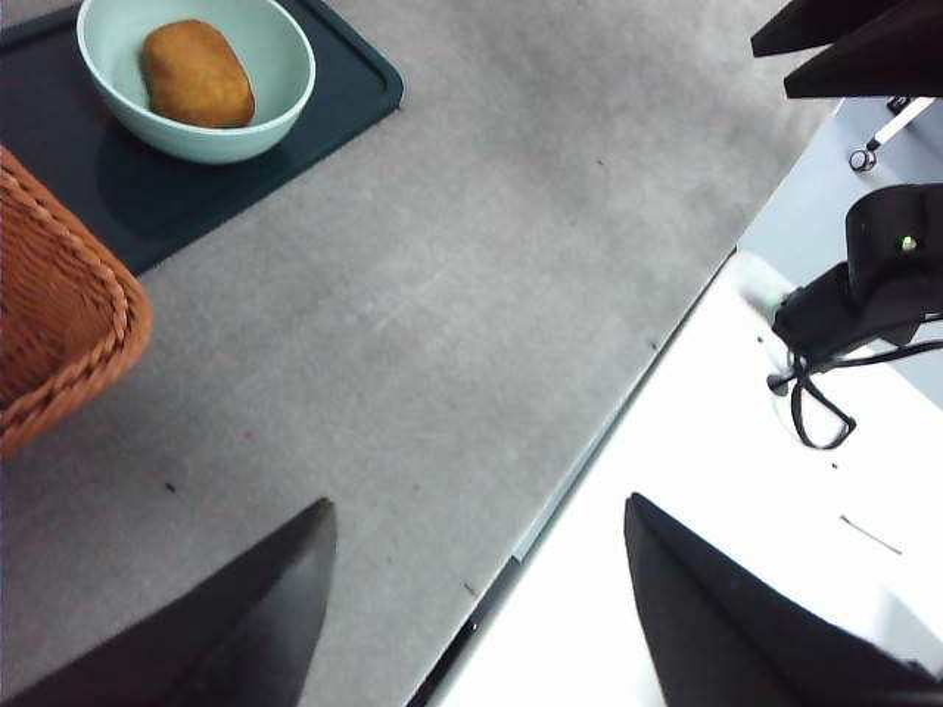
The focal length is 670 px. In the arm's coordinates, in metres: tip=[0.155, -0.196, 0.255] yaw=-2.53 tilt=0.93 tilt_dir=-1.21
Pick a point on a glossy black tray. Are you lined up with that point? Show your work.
Glossy black tray: at (341, 89)
Where the gripper would land, going straight down: (326, 660)
Gap right in the image ≈ -0.036 m, after correcting for the viewing angle (in raw pixels, the point is right of the landing spot)
Gap up in the image ≈ 0.362 m
Image right, in the arm's axes = (cos(yaw), sin(yaw)) = (cos(-2.53), sin(-2.53)) = (-0.819, -0.574)
Image up, in the arm's axes = (-sin(yaw), cos(yaw)) = (0.574, -0.819)
Move = gap right · image right + gap up · image up = -0.036 · (-0.819, -0.574) + 0.362 · (0.574, -0.819) = (0.237, -0.276) m
Target = tip + move = (0.155, -0.196) + (0.237, -0.276) = (0.392, -0.472) m
Length of the move = √(0.237² + (-0.276)²) = 0.364 m
Lined up (within 0.02 m)? 0.364 ≥ 0.02, so no
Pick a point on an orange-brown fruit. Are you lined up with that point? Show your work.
Orange-brown fruit: at (199, 71)
Where the gripper would land, going straight down: (326, 660)
Gap right in the image ≈ -0.112 m
Gap up in the image ≈ 0.288 m
Image right, in the arm's axes = (cos(yaw), sin(yaw)) = (cos(-2.53), sin(-2.53)) = (-0.819, -0.574)
Image up, in the arm's axes = (-sin(yaw), cos(yaw)) = (0.574, -0.819)
Move = gap right · image right + gap up · image up = -0.112 · (-0.819, -0.574) + 0.288 · (0.574, -0.819) = (0.257, -0.172) m
Target = tip + move = (0.155, -0.196) + (0.257, -0.172) = (0.412, -0.368) m
Length of the move = √(0.257² + (-0.172)²) = 0.309 m
Lined up (within 0.02 m)? 0.309 ≥ 0.02, so no
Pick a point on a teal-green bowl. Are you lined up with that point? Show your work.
Teal-green bowl: at (282, 111)
Where the gripper would land, going straight down: (326, 660)
Gap right in the image ≈ -0.068 m
Gap up in the image ≈ 0.295 m
Image right, in the arm's axes = (cos(yaw), sin(yaw)) = (cos(-2.53), sin(-2.53)) = (-0.819, -0.574)
Image up, in the arm's axes = (-sin(yaw), cos(yaw)) = (0.574, -0.819)
Move = gap right · image right + gap up · image up = -0.068 · (-0.819, -0.574) + 0.295 · (0.574, -0.819) = (0.225, -0.203) m
Target = tip + move = (0.155, -0.196) + (0.225, -0.203) = (0.380, -0.399) m
Length of the move = √(0.225² + (-0.203)²) = 0.303 m
Lined up (within 0.02 m)? 0.303 ≥ 0.02, so no
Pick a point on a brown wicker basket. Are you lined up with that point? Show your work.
Brown wicker basket: at (52, 310)
Where the gripper would land, going straight down: (326, 660)
Gap right in the image ≈ -0.148 m
Gap up in the image ≈ 0.141 m
Image right, in the arm's axes = (cos(yaw), sin(yaw)) = (cos(-2.53), sin(-2.53)) = (-0.819, -0.574)
Image up, in the arm's axes = (-sin(yaw), cos(yaw)) = (0.574, -0.819)
Move = gap right · image right + gap up · image up = -0.148 · (-0.819, -0.574) + 0.141 · (0.574, -0.819) = (0.202, -0.031) m
Target = tip + move = (0.155, -0.196) + (0.202, -0.031) = (0.357, -0.227) m
Length of the move = √(0.202² + (-0.031)²) = 0.204 m
Lined up (within 0.02 m)? 0.204 ≥ 0.02, so no
